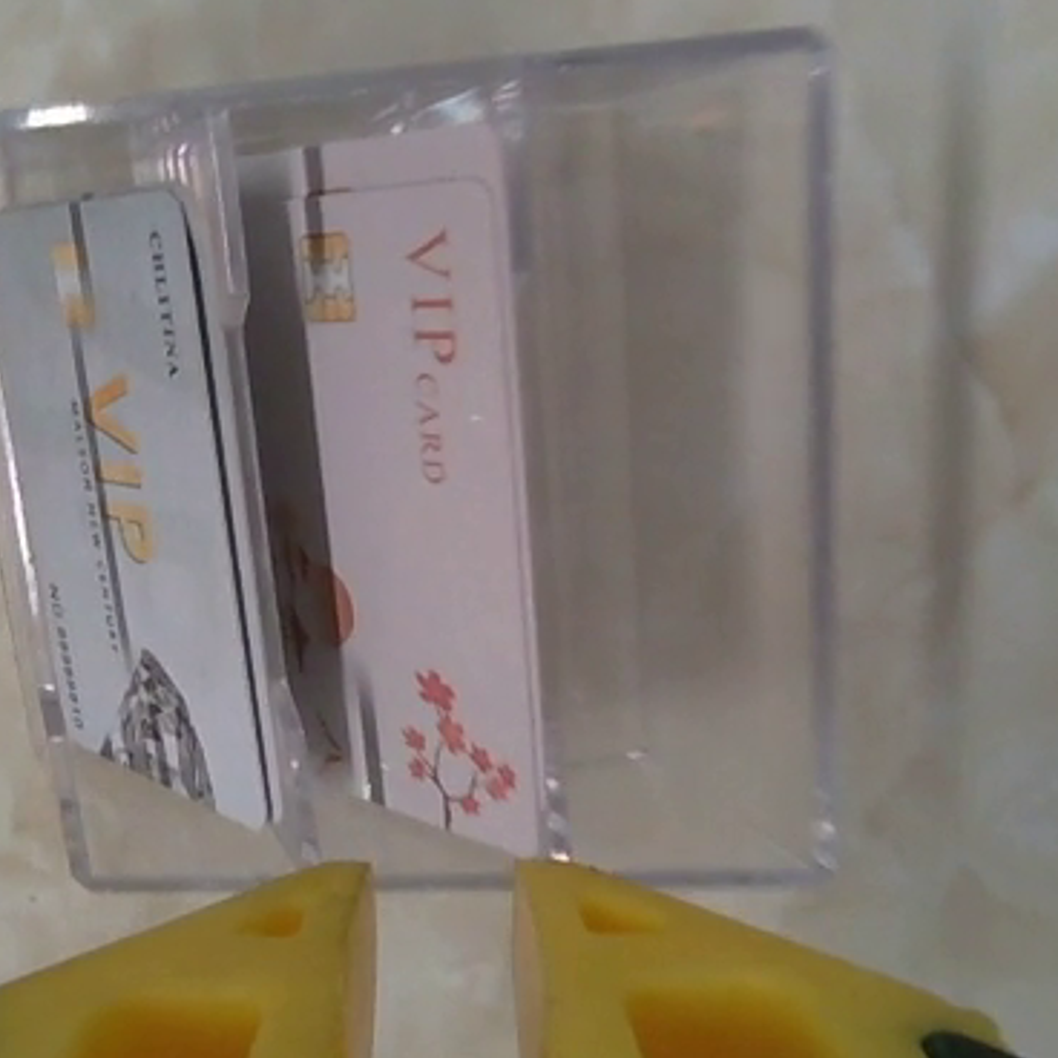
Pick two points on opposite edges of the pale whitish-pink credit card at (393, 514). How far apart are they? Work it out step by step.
Real span ≈ 9.2 cm
Edges: (369, 139), (414, 819)
Apparent span = √((414 - 369)² + (819 - 139)²) = 681 px
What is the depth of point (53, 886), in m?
0.206
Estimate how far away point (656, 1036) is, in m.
0.071
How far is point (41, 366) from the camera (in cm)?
16.5
